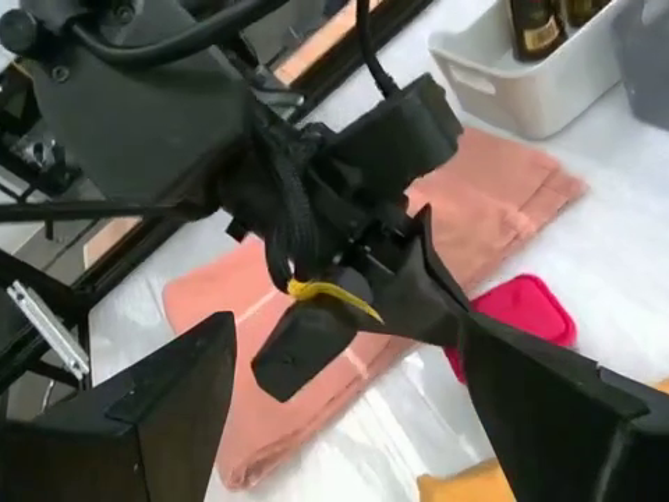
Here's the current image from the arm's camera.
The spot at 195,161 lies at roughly 0.142 m from the camera.
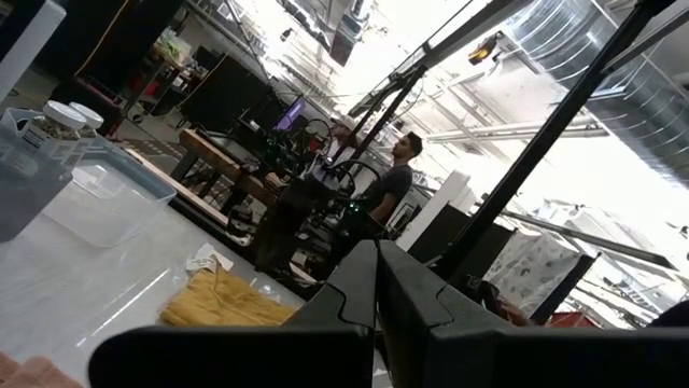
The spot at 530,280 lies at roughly 2.882 m from the camera.
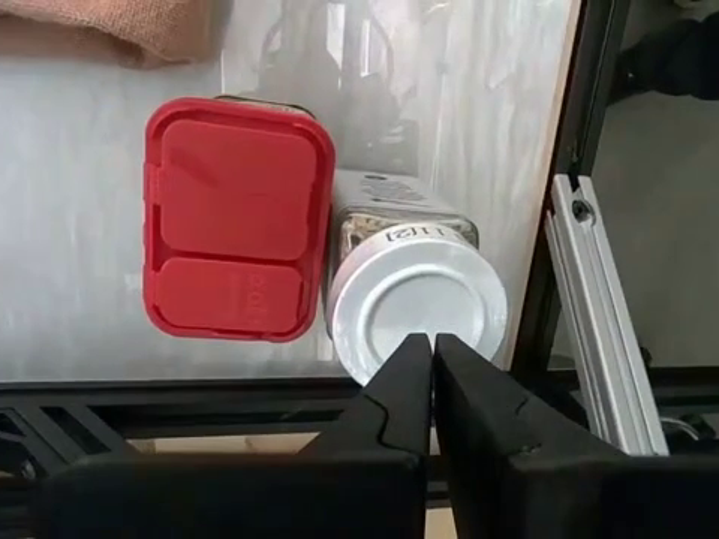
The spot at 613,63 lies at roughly 0.210 m from the camera.
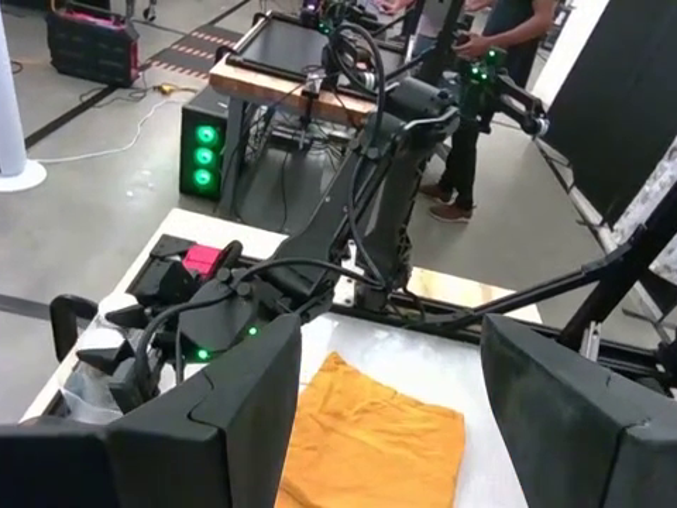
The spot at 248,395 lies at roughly 0.067 m from the camera.
